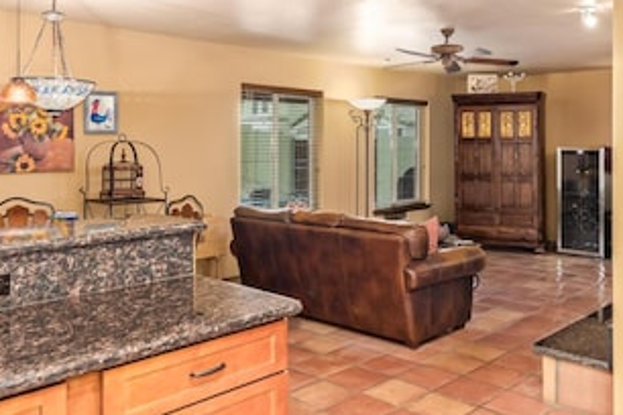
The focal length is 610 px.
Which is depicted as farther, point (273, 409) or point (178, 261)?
point (178, 261)

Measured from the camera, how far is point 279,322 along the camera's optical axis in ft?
7.17

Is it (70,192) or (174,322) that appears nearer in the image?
(174,322)

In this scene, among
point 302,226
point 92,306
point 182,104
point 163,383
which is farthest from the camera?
point 182,104

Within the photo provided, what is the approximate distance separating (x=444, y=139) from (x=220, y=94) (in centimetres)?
427

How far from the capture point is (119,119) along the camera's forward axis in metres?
5.71

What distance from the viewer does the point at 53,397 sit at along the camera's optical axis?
1.66 m

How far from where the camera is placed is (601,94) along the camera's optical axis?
8.00 metres

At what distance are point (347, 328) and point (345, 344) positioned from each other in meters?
0.33

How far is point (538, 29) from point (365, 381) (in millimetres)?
3510

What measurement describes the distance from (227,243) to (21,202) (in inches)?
76.1

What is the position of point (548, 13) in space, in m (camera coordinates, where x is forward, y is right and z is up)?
(4.66, 1.93, 1.58)

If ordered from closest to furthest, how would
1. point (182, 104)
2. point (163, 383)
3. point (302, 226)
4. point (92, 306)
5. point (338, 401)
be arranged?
point (163, 383) → point (92, 306) → point (338, 401) → point (302, 226) → point (182, 104)

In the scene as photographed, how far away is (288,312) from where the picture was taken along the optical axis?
2.17 meters

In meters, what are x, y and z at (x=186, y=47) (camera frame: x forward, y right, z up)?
(6.10, -1.25, 1.62)

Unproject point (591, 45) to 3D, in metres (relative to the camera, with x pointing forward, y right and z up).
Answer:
(6.18, 3.03, 1.75)

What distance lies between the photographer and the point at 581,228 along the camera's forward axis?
7919mm

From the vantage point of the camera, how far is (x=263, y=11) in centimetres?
474

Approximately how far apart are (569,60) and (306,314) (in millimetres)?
4632

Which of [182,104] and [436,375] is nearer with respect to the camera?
[436,375]

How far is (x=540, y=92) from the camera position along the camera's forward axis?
8.09 m

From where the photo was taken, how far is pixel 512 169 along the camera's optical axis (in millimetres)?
8413

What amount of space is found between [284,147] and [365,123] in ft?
4.48
